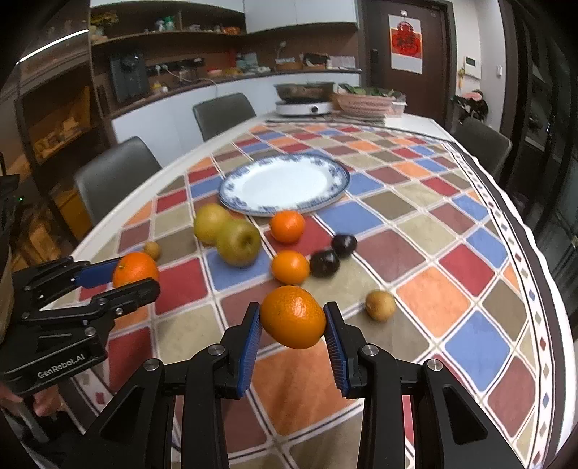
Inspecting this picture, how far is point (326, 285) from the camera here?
0.699ft

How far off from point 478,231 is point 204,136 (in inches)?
38.83

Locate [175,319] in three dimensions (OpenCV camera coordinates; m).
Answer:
(-0.118, 0.071, 0.194)

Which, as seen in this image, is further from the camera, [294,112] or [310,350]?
[294,112]

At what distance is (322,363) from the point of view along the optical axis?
6.19 inches

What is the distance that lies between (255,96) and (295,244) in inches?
75.77

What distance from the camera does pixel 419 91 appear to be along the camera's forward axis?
1.578m

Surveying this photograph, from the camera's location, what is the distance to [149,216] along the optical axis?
344 mm

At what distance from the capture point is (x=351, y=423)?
0.391 feet

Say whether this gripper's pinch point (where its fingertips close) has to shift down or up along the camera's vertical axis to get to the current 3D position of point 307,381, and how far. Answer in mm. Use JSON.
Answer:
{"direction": "down", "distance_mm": 65}

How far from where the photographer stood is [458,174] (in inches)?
15.04

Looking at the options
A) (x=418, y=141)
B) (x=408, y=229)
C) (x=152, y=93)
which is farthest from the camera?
(x=152, y=93)

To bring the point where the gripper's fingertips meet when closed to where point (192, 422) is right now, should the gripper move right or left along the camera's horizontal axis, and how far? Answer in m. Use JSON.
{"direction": "left", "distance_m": 0.027}

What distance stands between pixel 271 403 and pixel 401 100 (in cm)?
115.7

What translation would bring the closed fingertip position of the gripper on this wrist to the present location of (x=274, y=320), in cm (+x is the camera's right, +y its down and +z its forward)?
(-1.0, -0.3, -2.7)

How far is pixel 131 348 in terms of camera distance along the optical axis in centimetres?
16.8

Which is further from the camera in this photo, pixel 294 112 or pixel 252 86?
pixel 252 86

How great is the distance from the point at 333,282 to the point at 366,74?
2.290 m

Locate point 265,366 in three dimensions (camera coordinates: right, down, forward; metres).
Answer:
(-0.021, 0.093, 0.159)

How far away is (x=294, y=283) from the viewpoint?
20.5cm

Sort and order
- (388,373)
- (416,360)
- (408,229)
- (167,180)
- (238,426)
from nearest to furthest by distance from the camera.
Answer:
(388,373)
(238,426)
(416,360)
(408,229)
(167,180)

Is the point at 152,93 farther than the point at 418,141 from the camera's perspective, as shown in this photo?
Yes

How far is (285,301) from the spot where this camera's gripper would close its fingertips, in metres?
0.027

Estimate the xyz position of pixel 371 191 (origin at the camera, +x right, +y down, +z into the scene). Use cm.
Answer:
(12.6, -9.1, 33.0)

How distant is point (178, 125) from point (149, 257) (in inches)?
48.71

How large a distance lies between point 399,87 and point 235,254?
2.475m

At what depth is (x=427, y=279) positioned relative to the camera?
8.03 inches
